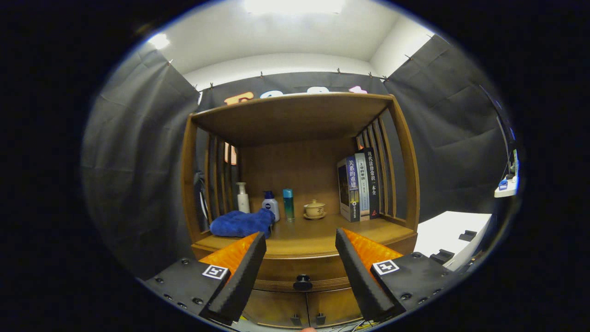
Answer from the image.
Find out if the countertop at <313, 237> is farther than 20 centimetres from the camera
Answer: Yes
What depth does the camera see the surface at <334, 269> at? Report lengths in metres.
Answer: Roughly 0.258 metres
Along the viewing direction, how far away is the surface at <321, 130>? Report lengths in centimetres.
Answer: Roughly 55.0 centimetres
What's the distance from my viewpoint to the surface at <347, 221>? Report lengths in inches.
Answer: Roughly 19.2 inches
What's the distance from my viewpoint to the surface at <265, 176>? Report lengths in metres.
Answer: Roughly 0.676 metres
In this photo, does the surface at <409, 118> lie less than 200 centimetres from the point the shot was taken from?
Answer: Yes
